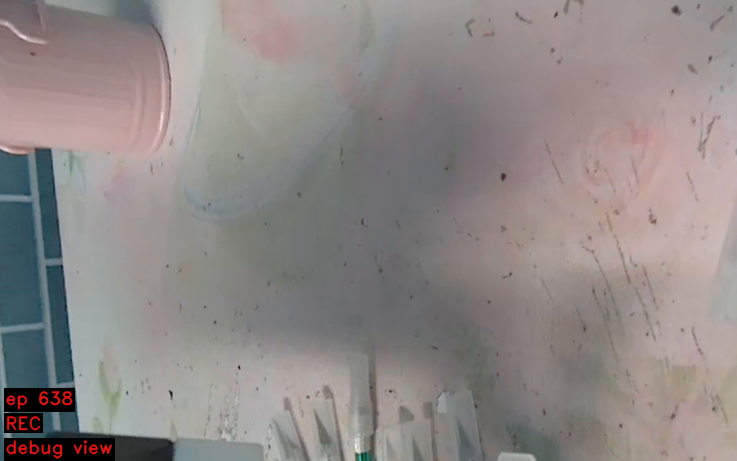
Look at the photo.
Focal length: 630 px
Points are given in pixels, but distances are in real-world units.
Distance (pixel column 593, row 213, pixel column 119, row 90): 380 millimetres
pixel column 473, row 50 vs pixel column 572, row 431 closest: pixel column 572, row 431
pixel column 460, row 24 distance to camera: 287 millimetres
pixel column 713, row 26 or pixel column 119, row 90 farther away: pixel column 119, row 90
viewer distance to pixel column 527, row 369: 260 millimetres
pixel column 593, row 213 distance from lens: 232 millimetres
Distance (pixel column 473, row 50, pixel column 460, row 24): 14 millimetres
